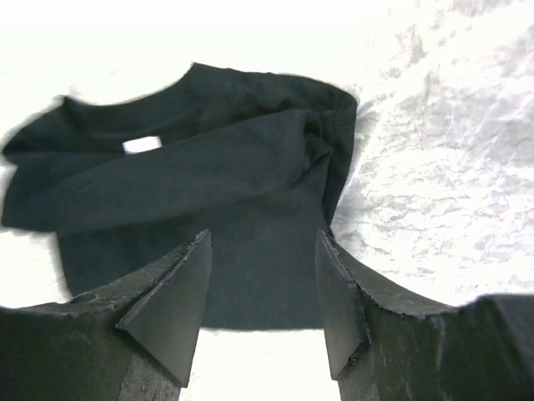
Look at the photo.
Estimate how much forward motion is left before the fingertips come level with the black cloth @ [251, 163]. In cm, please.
7.0cm more.

